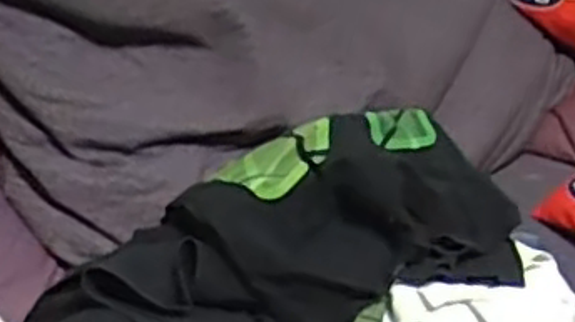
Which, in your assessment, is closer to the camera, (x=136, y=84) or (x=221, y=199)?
(x=221, y=199)

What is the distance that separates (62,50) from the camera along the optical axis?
0.881 meters

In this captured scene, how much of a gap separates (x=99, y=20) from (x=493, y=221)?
42.0cm

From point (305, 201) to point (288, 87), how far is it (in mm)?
177

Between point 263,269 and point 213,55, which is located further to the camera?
point 213,55

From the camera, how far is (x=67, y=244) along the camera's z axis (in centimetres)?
87.4

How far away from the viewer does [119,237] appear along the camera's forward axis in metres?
0.877

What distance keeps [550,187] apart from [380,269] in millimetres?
416

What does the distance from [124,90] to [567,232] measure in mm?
494

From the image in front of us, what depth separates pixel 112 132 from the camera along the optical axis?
2.910ft

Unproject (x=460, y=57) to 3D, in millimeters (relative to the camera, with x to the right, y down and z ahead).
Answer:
(212, -128, 1164)

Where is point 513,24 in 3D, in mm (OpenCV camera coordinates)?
(298, -181, 1239)

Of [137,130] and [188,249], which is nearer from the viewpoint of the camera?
[188,249]

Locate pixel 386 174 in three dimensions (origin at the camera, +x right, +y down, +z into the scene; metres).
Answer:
(0.090, 0.012, 0.863)

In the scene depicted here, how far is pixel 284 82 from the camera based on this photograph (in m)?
0.954

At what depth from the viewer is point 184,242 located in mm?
779

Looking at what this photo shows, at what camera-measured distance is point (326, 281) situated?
0.829 m

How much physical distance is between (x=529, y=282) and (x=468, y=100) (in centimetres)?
37.5

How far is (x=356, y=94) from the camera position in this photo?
1.002 meters

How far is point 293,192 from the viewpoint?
808 mm

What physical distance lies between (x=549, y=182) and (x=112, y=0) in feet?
1.974
